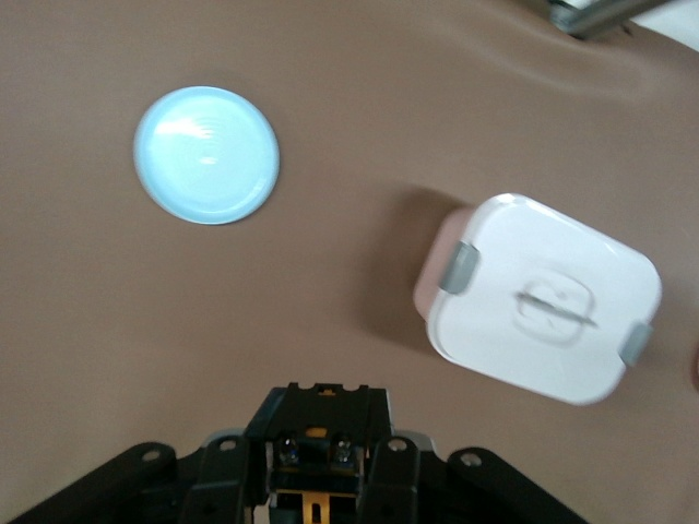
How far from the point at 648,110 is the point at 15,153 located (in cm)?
97.6

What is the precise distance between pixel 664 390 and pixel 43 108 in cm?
118.7

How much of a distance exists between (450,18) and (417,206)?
0.28 metres

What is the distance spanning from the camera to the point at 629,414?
85.7 centimetres

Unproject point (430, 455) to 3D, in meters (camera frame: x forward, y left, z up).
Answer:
(0.122, -0.022, -0.055)

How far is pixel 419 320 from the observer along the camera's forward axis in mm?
720

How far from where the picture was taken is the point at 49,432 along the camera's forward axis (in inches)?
25.12

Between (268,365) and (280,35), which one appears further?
(268,365)

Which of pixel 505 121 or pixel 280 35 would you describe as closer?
pixel 280 35

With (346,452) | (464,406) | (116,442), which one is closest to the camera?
(346,452)

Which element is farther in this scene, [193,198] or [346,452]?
[193,198]

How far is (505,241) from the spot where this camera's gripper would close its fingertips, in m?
0.45

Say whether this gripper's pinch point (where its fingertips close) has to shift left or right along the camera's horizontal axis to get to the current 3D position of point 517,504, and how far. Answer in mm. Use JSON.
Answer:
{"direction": "right", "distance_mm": 46}

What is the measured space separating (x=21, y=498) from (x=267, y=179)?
62.1 cm

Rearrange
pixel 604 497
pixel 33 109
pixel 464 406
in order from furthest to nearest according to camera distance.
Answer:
pixel 604 497 > pixel 464 406 > pixel 33 109

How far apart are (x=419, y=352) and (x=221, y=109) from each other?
1.623 feet

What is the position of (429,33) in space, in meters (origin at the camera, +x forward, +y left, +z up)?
(0.626, -0.114, 0.348)

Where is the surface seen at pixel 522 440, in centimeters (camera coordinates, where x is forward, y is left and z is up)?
(81.6, -32.9, -33.7)

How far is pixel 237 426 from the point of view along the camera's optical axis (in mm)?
695

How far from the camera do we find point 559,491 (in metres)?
0.86

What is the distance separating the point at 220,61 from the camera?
58.0 centimetres

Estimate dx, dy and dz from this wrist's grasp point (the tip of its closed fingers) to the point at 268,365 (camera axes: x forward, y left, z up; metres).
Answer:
(0.520, 0.127, -0.097)

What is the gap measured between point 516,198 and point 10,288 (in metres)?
0.70

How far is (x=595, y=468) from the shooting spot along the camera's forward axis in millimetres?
869

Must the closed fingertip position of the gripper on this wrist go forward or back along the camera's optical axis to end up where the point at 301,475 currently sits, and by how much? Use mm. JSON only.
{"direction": "back", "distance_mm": 50}

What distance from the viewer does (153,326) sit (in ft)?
2.09

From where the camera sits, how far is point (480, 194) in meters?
0.69
